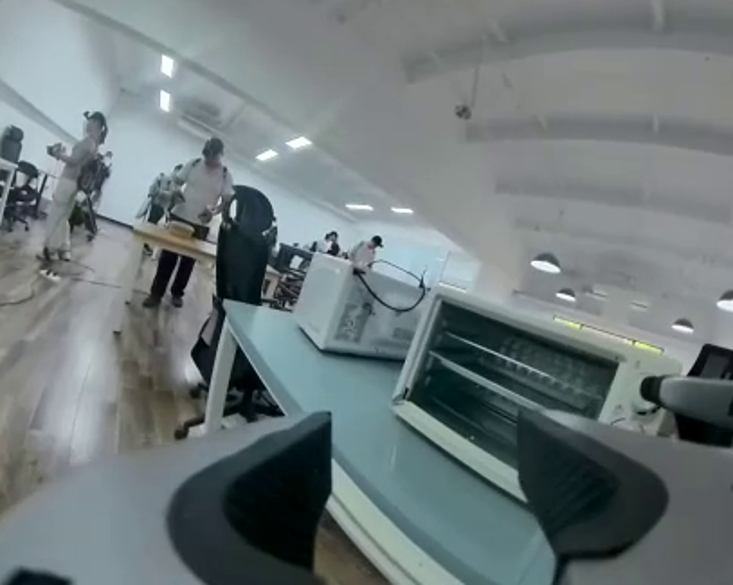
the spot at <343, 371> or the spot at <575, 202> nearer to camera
The spot at <343, 371>.

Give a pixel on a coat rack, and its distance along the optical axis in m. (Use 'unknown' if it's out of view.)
unknown

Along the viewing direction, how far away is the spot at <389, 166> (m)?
3.24 m.

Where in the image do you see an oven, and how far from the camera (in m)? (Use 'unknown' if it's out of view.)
<532, 364>, 0.38 m

